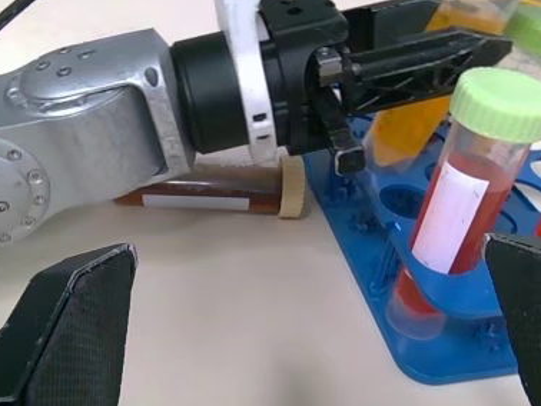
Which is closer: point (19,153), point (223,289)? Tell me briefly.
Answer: Point (19,153), it seems.
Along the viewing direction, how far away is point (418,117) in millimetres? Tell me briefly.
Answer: 267 millimetres from the camera.
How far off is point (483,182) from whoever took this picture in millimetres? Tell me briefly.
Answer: Somewhere near 201 millimetres.
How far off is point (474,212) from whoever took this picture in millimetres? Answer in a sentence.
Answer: I'd say 209 millimetres.
